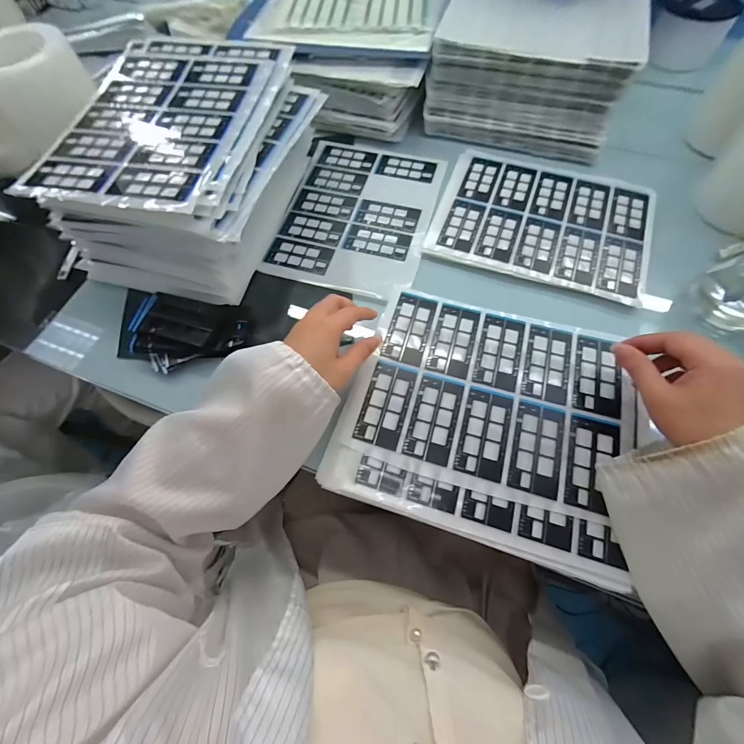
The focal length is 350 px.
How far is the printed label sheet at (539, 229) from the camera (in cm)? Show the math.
Edges: (441, 197), (649, 249)
Actual span ≈ 29.2 cm
Span in pixels = sqrt((649 - 441)^2 + (249 - 197)^2) = 214 px
Depth = focal length * actual span / span in pixels = 350 * 29.2 / 214 = 47.8 cm
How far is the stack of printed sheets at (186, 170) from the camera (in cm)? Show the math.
Edges: (291, 46), (98, 279)
Actual span ≈ 39.8 cm
Span in pixels = sqrt((291 - 98)^2 + (279 - 46)^2) = 303 px
Depth = focal length * actual span / span in pixels = 350 * 39.8 / 303 = 46.0 cm
